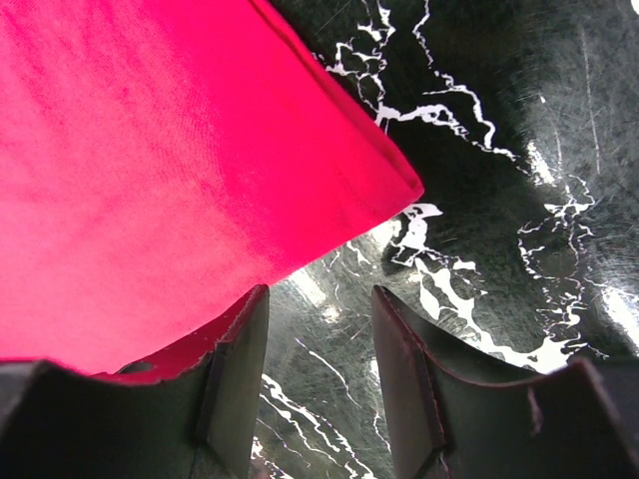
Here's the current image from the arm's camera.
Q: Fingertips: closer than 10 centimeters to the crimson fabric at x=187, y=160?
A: yes
